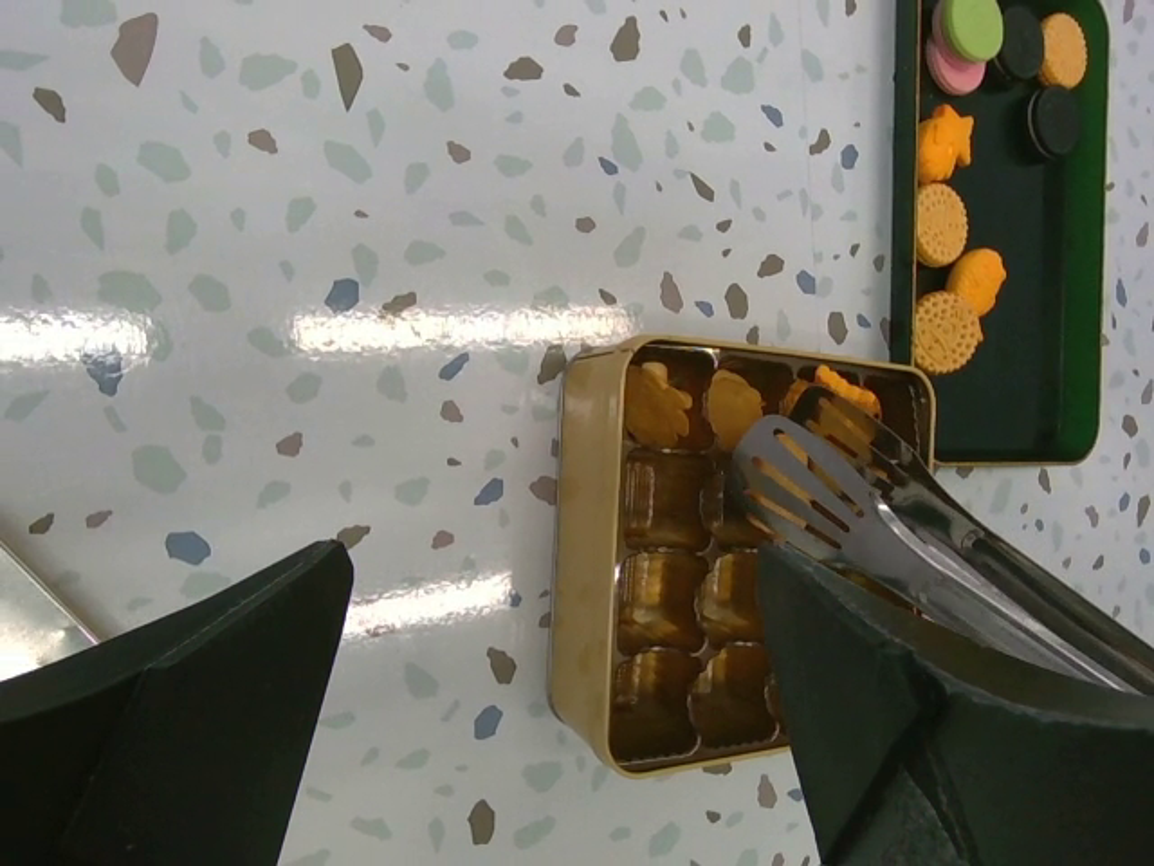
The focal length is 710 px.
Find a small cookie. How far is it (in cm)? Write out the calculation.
Pixel: (947, 332)
Endpoints: (947, 293), (947, 372)
Size in the image = 372 - 293 = 79 px
Physical size: about 4.6 cm
Distance from the camera = focal length * physical size / size in the image = 710 * 4.6 / 79 = 41.3 cm
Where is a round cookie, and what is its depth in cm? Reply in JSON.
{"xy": [979, 44], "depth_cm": 40.7}
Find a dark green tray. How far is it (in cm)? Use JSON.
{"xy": [1019, 405], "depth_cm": 46.6}
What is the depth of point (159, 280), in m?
0.26
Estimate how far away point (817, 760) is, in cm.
11.2
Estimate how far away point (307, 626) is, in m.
0.12
